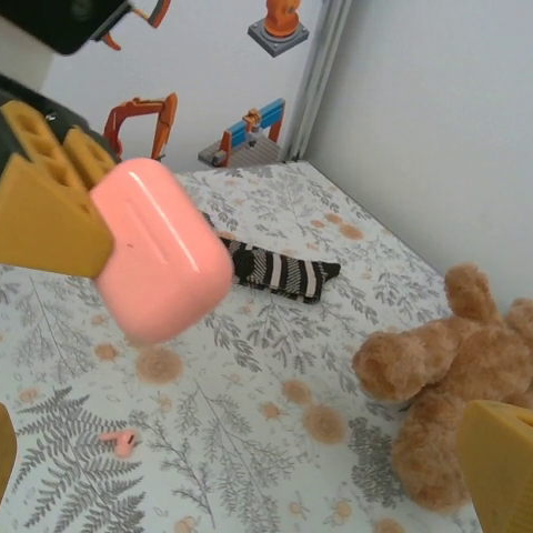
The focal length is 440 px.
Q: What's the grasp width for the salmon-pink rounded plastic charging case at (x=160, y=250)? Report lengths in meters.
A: around 0.042m
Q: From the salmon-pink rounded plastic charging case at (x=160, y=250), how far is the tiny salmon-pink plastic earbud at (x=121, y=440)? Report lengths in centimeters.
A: around 28.6cm
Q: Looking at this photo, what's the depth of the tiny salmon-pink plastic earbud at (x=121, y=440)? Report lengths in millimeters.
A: around 368mm
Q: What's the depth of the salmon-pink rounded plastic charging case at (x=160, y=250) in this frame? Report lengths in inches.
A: around 5.4in
